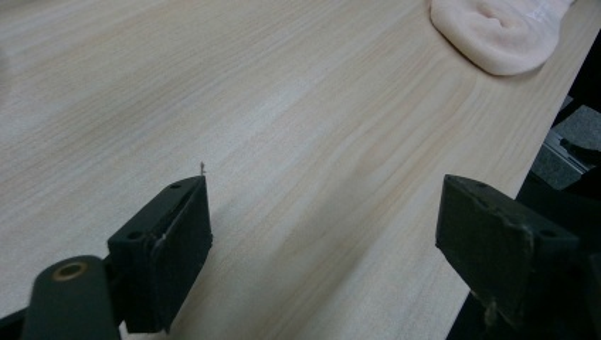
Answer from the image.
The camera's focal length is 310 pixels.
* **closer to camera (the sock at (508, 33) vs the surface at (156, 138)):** The surface at (156, 138).
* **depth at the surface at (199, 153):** 12.1 centimeters.
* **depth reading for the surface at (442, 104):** 17.0 centimeters.
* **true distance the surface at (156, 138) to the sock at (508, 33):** 21.3 centimeters.
